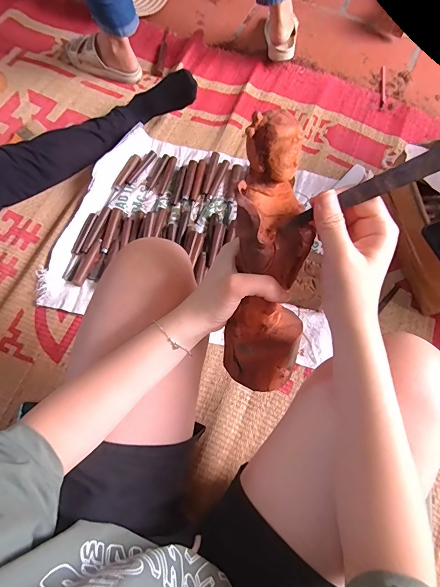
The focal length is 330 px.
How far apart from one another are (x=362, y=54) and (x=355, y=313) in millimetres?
1080

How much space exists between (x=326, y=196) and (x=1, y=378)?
697mm

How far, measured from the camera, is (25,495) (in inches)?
10.60

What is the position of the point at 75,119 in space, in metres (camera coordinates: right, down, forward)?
(-0.387, -0.466, 0.892)

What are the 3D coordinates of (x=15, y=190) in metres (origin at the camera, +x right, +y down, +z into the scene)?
(-0.462, -0.232, 0.751)

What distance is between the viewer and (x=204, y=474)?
596mm

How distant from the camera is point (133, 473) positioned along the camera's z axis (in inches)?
14.77

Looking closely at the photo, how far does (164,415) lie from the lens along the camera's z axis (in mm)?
387

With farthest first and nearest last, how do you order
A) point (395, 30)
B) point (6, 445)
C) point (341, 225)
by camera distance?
point (395, 30), point (6, 445), point (341, 225)

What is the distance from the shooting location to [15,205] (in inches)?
31.23

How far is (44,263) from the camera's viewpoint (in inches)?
28.13

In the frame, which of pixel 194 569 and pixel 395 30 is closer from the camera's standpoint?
pixel 194 569

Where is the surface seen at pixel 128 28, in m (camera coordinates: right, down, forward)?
(-0.212, -0.615, 0.772)

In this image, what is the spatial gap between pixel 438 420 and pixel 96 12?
0.972 metres

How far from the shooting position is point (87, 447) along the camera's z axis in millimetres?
340

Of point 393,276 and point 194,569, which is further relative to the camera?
point 393,276

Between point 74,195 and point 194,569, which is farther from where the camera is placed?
point 74,195

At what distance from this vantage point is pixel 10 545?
24.3cm

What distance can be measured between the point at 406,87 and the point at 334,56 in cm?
22.6

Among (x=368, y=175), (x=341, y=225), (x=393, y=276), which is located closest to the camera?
(x=341, y=225)

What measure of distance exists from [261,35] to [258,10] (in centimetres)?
10.5

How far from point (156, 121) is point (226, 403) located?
2.397ft

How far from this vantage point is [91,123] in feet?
2.609
